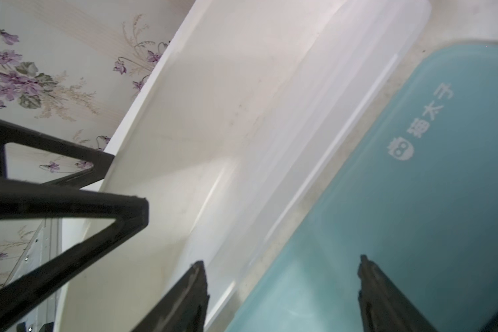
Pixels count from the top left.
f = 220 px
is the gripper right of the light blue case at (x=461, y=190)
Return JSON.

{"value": false}

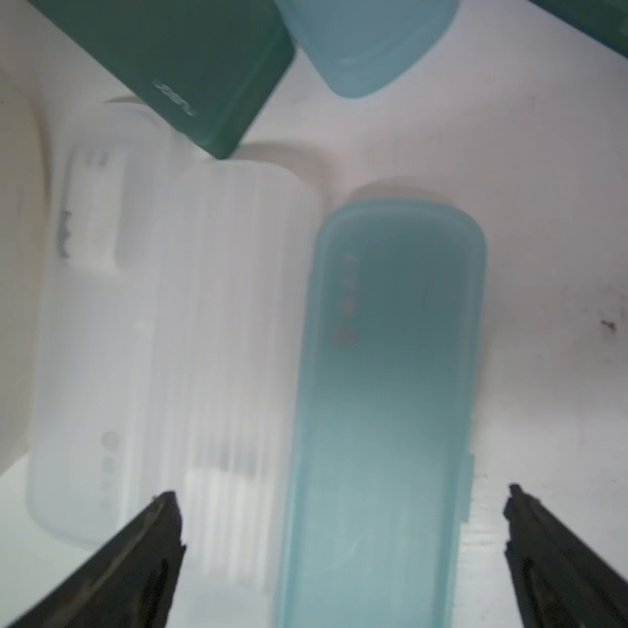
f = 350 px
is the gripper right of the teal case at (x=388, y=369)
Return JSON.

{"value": false}

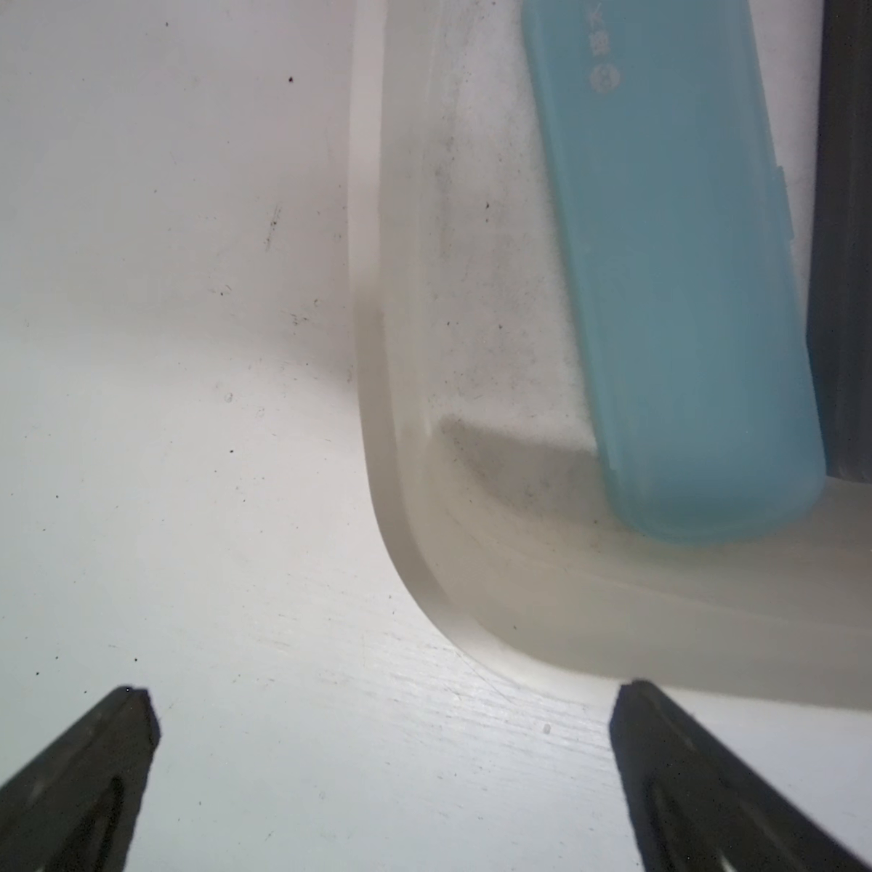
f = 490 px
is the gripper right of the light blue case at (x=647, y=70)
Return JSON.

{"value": false}

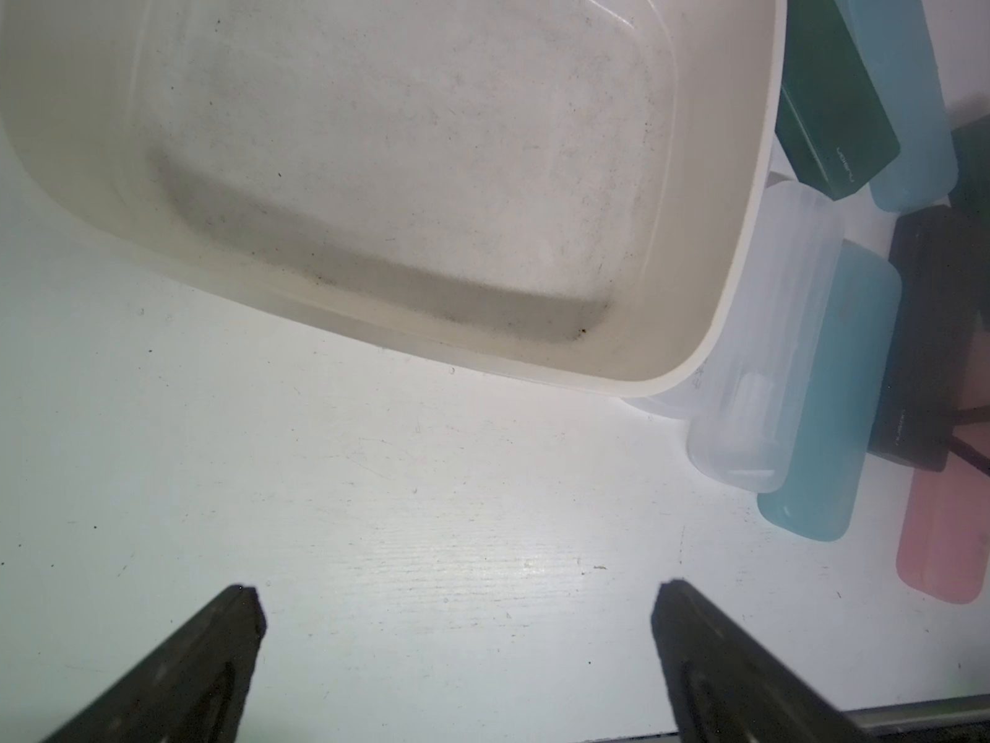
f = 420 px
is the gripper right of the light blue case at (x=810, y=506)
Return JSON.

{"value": false}

